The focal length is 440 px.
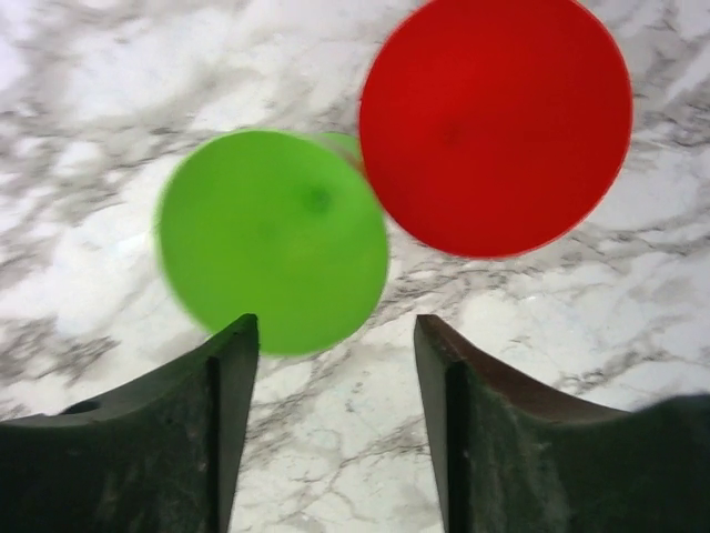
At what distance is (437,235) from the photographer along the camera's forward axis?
145mm

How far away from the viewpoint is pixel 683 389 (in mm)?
337

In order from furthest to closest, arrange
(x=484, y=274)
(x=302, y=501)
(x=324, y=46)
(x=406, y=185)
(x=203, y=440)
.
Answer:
(x=302, y=501)
(x=484, y=274)
(x=324, y=46)
(x=406, y=185)
(x=203, y=440)

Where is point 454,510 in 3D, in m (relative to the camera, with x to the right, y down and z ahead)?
(0.022, 0.054, 0.097)

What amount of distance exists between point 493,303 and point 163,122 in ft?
0.885

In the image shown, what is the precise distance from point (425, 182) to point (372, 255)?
0.099 feet

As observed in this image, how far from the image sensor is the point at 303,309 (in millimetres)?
168

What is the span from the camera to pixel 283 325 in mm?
168

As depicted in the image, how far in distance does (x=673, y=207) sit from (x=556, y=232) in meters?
0.218

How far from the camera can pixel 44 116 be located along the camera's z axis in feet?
1.004

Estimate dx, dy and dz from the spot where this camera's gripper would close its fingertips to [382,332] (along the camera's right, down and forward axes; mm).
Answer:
(26, 31, 190)

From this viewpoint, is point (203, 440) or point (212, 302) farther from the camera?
point (212, 302)

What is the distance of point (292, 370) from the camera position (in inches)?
14.00

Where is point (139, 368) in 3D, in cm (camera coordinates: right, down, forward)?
(-18.4, 8.4, 36.5)

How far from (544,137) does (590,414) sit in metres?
0.101

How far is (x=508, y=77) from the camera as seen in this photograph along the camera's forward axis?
134mm

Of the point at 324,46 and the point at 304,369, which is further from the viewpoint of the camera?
the point at 304,369

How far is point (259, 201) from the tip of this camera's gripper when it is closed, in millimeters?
55

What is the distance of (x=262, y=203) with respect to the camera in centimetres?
16.4

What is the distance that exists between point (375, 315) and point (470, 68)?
0.226 metres

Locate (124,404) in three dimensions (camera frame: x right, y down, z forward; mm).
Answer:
(-40, 24, 75)

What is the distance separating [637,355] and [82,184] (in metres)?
0.437

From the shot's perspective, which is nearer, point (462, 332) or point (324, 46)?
point (324, 46)

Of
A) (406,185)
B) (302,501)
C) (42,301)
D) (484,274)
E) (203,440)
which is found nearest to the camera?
(203,440)

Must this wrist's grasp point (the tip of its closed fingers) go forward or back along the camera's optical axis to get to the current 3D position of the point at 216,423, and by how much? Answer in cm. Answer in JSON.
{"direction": "back", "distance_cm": 5.0}

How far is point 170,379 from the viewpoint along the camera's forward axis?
0.090 meters

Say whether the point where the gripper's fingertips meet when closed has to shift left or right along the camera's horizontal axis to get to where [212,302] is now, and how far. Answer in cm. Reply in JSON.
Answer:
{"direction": "left", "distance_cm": 4.8}
